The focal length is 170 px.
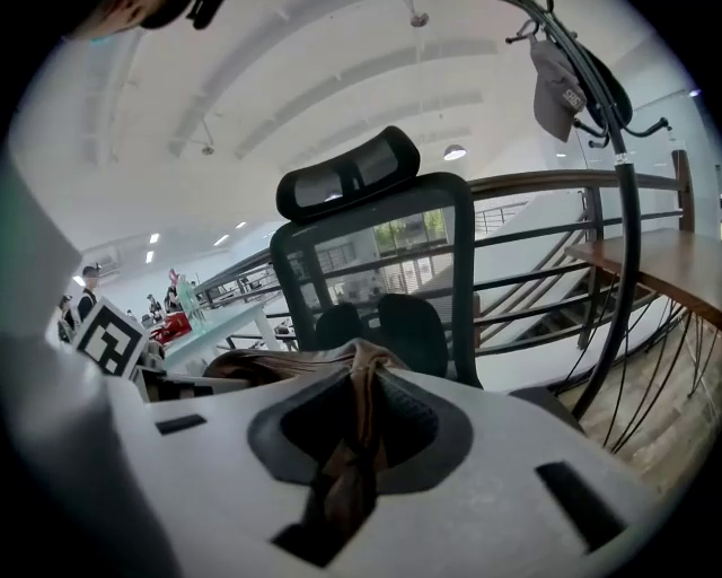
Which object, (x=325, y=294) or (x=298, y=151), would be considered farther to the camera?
(x=298, y=151)

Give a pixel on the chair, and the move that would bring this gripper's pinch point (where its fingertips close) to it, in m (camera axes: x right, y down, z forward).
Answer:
(371, 248), offset (0.029, -0.133, 0.265)

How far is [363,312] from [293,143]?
15.027 feet

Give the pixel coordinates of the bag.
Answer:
(345,452)

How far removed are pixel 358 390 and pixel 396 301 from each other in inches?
10.69

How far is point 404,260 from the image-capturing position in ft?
1.141

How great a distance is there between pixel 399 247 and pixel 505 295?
222.8 centimetres

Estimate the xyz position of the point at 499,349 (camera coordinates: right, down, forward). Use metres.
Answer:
(0.660, 0.310, 0.656)

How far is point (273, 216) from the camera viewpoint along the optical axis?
4.623 m

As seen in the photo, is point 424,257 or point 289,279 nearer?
point 424,257

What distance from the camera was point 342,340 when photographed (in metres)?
0.397

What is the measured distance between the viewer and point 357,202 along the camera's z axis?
374mm

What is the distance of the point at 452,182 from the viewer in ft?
0.965

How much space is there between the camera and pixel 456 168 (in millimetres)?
4057

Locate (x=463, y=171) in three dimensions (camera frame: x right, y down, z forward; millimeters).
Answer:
(2970, -3337, 3991)

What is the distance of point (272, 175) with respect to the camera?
4.035 meters

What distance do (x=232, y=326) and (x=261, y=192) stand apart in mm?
4884

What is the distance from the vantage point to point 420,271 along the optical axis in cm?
33.7

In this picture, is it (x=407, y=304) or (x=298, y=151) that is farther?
(x=298, y=151)
